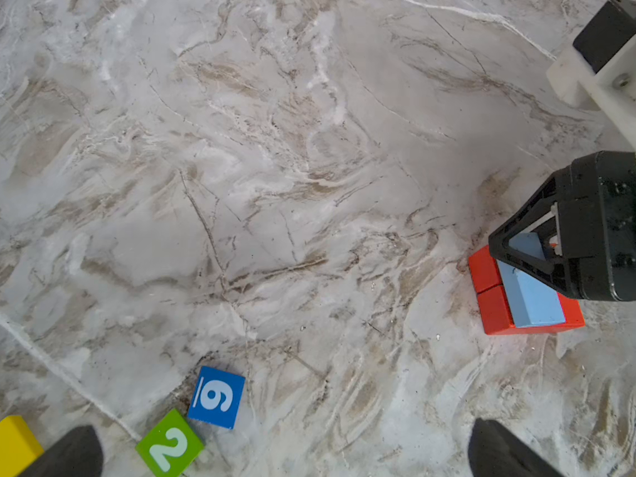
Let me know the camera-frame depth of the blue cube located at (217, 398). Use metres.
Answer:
Its depth is about 0.235m.
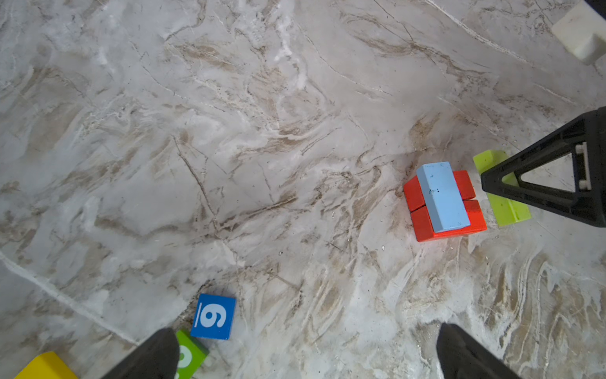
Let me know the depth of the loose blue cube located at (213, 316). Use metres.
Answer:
Its depth is about 0.216m.
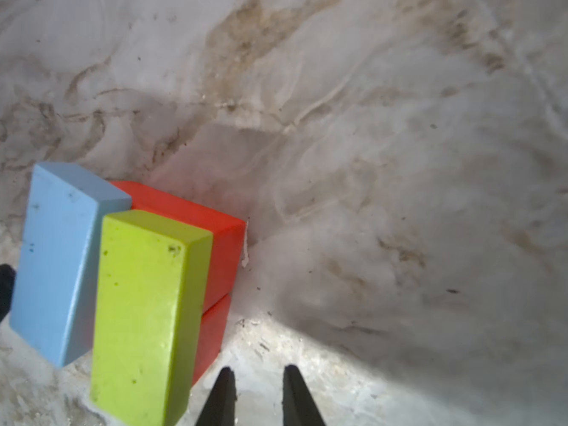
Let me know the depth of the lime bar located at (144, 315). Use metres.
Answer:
Its depth is about 0.077m.
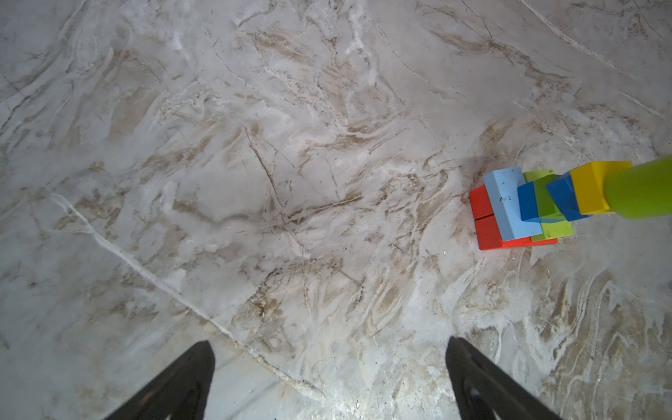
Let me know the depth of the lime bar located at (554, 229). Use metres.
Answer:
Its depth is about 0.210m.
